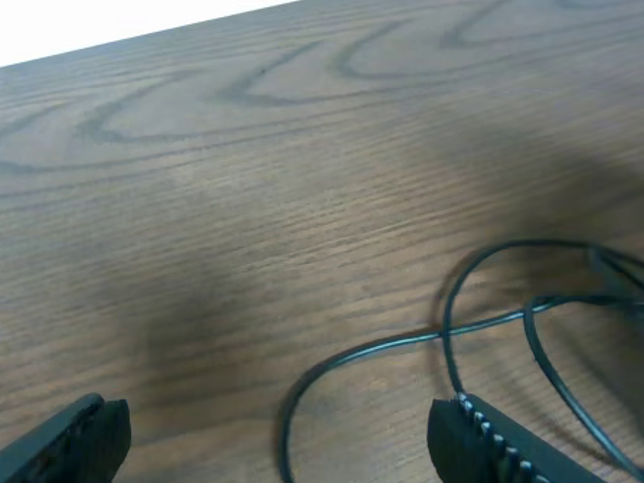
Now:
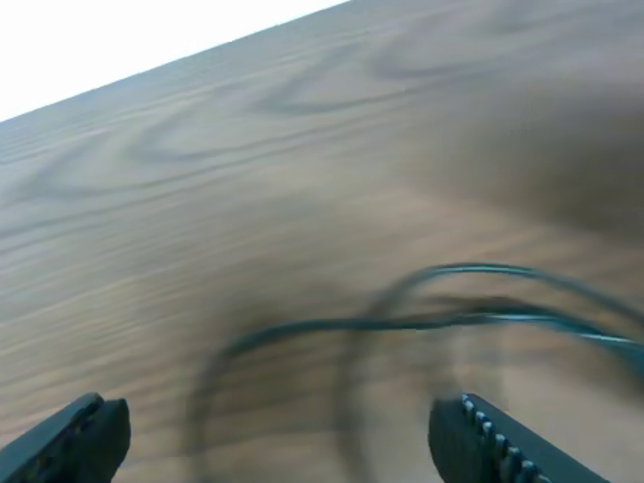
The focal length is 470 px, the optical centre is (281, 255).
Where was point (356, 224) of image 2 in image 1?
[312, 220]
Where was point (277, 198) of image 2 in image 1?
[234, 189]
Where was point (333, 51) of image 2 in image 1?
[294, 46]
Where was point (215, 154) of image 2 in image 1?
[171, 140]
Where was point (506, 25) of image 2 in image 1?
[458, 40]
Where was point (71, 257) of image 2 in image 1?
[11, 236]
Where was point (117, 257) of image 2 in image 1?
[63, 239]
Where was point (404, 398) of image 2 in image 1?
[352, 391]
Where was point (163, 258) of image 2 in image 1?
[113, 243]
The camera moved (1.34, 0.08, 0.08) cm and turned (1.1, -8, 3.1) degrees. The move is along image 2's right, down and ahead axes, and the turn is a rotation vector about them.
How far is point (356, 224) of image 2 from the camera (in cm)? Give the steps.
In image 1: (312, 220)
Lens distortion: small
With the camera's turn undone = (312, 220) rotated by (-1.1, 8, -3.1) degrees = (377, 225)
Parallax in x = 377 − 356 = 21 px
Pixels from centre = 377 − 281 = 96 px
Depth = (focal length × move right − pixels from centre × move ahead) / parallax = (470 × 1.34 − 96 × 0.08) / 21 = (629.8 − 7.68) / 21 = 622.12 / 21 = 29.6 cm
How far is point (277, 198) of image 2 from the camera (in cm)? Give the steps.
In image 1: (234, 189)
Lens distortion: small
With the camera's turn undone = (234, 189) rotated by (-1.1, 8, -3.1) degrees = (297, 199)
Parallax in x = 297 − 277 = 20 px
Pixels from centre = 297 − 281 = 16 px
Depth = (focal length × move right − pixels from centre × move ahead) / parallax = (470 × 1.34 − 16 × 0.08) / 20 = (629.8 − 1.28) / 20 = 628.52 / 20 = 31.4 cm
